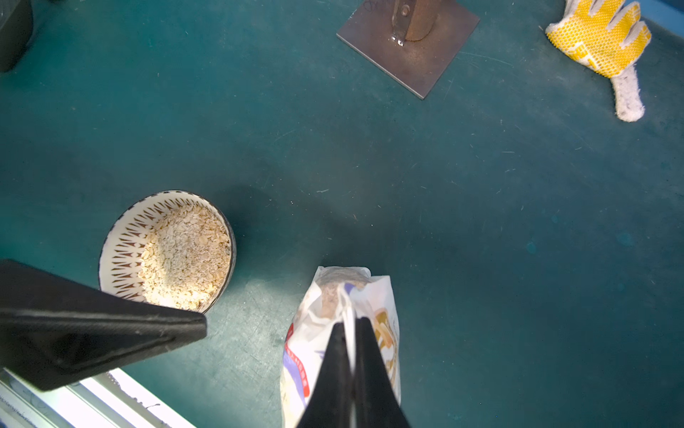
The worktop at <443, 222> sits 29 centimetres from the camera.
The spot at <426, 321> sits 27 centimetres from the camera.
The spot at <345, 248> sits 28 centimetres from the camera.
